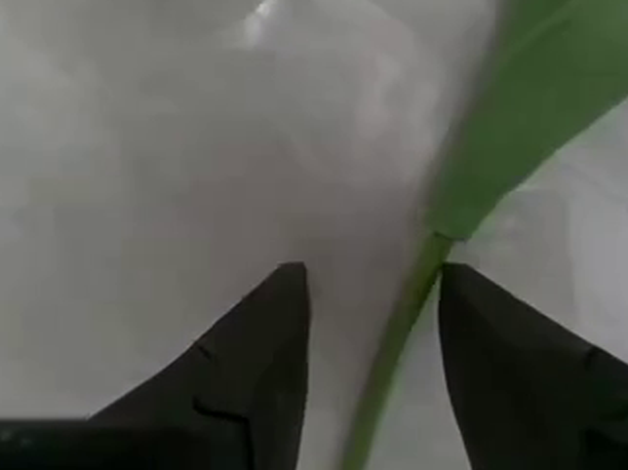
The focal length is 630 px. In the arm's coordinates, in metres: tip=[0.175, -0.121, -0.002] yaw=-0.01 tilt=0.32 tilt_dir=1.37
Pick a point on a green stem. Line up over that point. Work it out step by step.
Green stem: at (435, 248)
Spot straight below the gripper: (377, 294)
Offset right in the image ≈ 0.009 m
Offset up in the image ≈ 0.008 m
Image right, in the arm's axes = (cos(yaw), sin(yaw)) = (cos(-0.01), sin(-0.01)) = (1.000, -0.010)
Image up, in the arm's axes = (-sin(yaw), cos(yaw)) = (0.010, 1.000)
Move = offset right * image right + offset up * image up = 0.009 * (1.000, -0.010) + 0.008 * (0.010, 1.000) = (0.009, 0.008) m
Goal = tip + move = (0.175, -0.121) + (0.009, 0.008) = (0.184, -0.113) m
Distance to move = sqrt(0.009^2 + 0.008^2) = 0.012 m
Already lined up (within 0.02 m)? 0.012 < 0.02, so yes
